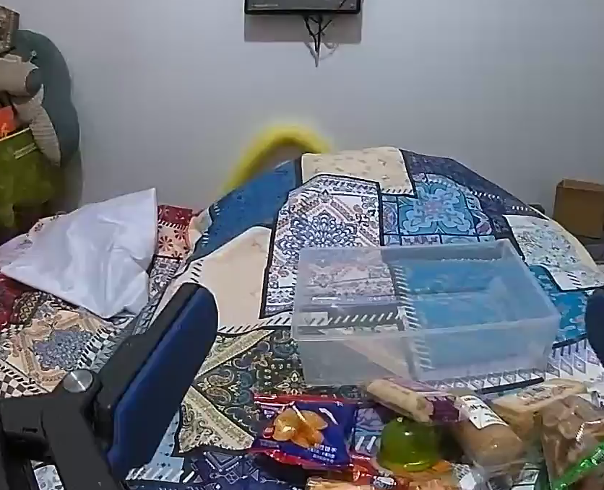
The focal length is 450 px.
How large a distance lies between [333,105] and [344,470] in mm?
1395

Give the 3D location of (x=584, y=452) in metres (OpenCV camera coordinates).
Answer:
(0.166, 0.144, 0.220)

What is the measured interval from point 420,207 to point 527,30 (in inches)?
43.29

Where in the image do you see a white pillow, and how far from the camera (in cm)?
[92,250], 96.0 cm

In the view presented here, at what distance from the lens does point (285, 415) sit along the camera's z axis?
1.079 ft

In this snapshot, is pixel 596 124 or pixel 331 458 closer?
pixel 331 458

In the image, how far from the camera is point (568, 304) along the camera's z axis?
0.491 metres

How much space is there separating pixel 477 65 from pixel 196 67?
1.027m

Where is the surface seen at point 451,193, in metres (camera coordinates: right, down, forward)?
(0.274, -0.091, 0.778)

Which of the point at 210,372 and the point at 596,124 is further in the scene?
the point at 596,124

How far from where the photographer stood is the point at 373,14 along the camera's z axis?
136.1cm

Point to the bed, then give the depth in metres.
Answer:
(330, 214), 0.720 metres

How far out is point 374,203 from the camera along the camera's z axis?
74.0cm

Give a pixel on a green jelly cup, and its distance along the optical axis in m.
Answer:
[411,445], 0.316 m

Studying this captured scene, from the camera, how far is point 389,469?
1.023ft

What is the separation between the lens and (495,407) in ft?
1.088

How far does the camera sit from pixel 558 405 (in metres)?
0.258

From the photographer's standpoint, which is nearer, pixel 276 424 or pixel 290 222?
pixel 276 424

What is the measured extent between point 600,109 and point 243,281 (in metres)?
1.615

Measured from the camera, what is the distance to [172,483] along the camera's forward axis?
33.4 cm

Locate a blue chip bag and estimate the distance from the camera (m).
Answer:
(305, 431), 0.318 m

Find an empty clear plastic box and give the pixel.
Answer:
(424,308)
